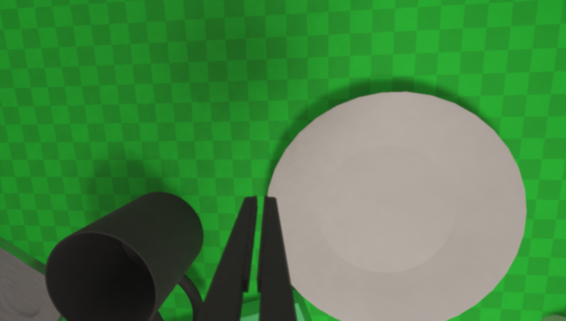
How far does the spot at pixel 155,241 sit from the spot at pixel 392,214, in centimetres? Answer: 18.1
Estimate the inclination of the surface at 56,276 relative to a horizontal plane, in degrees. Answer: 89
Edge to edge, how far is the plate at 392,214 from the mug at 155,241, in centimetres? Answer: 6.2
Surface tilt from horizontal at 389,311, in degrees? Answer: 27
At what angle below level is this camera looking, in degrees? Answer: 76
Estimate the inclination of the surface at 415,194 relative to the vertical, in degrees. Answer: 90
